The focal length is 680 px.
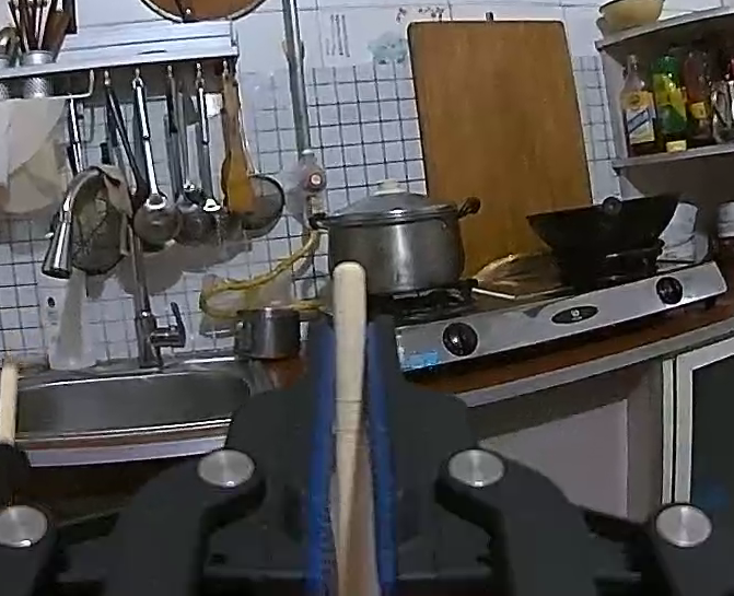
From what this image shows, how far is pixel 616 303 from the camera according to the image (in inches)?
43.54

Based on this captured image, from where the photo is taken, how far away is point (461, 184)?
4.983 feet

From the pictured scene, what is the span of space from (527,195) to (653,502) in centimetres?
78.2

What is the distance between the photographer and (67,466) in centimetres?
89.2

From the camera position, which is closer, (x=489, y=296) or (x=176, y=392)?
(x=176, y=392)

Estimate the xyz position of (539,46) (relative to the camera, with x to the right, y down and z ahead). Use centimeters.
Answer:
(43.6, -61.1, 155.3)

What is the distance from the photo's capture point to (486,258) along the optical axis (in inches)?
60.53

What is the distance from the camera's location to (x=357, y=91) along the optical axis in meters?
1.47

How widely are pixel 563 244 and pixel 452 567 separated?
1.26 meters

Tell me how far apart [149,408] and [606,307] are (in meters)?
0.77

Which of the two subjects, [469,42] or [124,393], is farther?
[469,42]

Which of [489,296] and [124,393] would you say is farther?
[489,296]

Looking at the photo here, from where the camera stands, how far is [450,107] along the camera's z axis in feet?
4.93

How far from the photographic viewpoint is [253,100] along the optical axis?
4.582ft

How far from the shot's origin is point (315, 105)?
1442 millimetres

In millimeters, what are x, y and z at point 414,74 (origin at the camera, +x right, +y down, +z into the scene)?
(110, -507, 1482)

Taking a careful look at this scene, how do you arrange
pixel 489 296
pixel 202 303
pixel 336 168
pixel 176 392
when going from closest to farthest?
pixel 176 392 → pixel 489 296 → pixel 202 303 → pixel 336 168

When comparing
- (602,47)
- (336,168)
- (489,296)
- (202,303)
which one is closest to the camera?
(489,296)

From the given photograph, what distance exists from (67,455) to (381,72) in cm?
107.1

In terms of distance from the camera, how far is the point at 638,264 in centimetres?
123.9

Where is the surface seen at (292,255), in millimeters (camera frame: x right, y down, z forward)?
(-159, -90, 1437)

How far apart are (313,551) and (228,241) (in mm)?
1367

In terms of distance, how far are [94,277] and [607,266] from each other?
1.04 m
